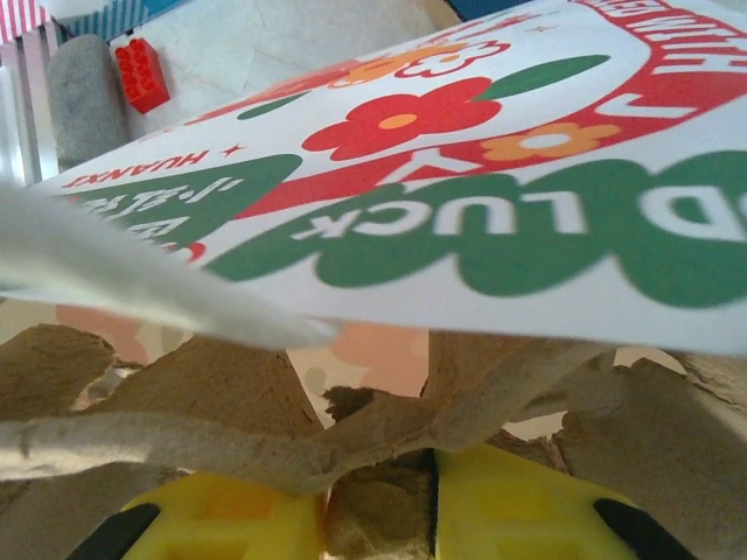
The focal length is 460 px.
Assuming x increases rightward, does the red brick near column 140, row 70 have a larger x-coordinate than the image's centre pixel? no
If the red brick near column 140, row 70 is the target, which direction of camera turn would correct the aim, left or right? left
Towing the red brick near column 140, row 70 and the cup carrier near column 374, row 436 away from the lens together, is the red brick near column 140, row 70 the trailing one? no
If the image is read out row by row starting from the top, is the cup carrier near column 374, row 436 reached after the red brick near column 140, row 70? yes
